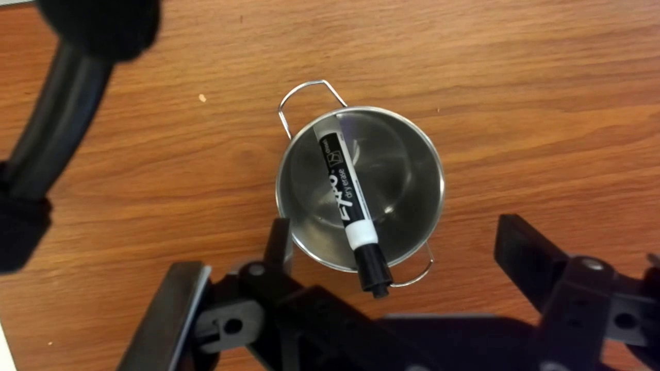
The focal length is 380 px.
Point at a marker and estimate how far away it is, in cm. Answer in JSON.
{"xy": [374, 273], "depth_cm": 20.8}
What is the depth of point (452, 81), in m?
0.270
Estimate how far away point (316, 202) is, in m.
0.279
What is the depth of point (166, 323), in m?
0.092
